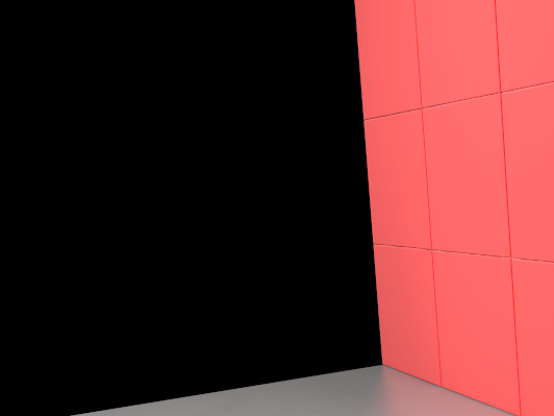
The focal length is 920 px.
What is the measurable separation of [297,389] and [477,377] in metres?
0.73

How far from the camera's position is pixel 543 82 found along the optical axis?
2.60m

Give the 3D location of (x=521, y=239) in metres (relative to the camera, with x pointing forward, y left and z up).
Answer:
(2.76, -0.73, -0.09)

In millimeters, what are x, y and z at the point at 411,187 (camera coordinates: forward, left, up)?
(3395, -494, 75)

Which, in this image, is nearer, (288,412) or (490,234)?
(490,234)

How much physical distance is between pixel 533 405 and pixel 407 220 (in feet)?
3.03

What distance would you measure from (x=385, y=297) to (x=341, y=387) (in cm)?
44

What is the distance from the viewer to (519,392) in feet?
9.31

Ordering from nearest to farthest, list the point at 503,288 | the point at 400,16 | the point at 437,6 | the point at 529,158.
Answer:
the point at 529,158
the point at 503,288
the point at 437,6
the point at 400,16

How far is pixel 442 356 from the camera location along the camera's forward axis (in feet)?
10.8

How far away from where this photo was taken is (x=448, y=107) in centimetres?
310

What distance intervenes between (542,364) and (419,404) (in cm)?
54

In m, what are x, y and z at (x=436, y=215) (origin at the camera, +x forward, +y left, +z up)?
(3.23, -0.56, -0.03)

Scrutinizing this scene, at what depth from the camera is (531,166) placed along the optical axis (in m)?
2.68

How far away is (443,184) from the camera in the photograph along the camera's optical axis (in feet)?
10.4

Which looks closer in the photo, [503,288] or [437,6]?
[503,288]

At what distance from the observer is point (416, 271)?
3.42 meters

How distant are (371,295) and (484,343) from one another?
2.67ft

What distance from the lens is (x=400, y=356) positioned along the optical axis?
3609 millimetres

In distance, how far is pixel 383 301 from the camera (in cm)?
371

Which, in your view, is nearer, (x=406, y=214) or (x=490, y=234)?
(x=490, y=234)

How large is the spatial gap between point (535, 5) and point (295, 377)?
1743mm

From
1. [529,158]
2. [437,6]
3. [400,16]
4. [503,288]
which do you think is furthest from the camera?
[400,16]
